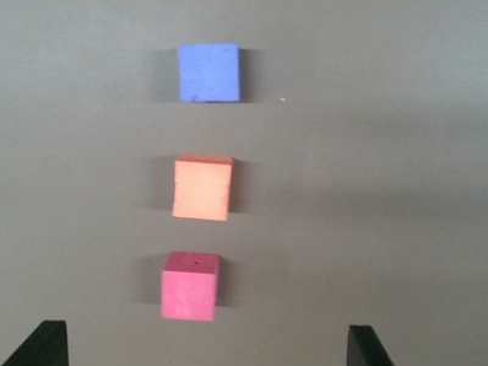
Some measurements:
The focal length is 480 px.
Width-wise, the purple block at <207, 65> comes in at 0.061 m.
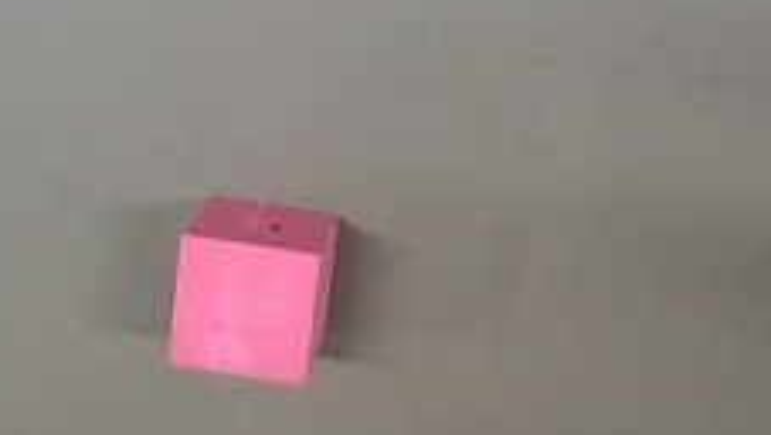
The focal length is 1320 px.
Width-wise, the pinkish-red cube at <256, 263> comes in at 0.063 m.
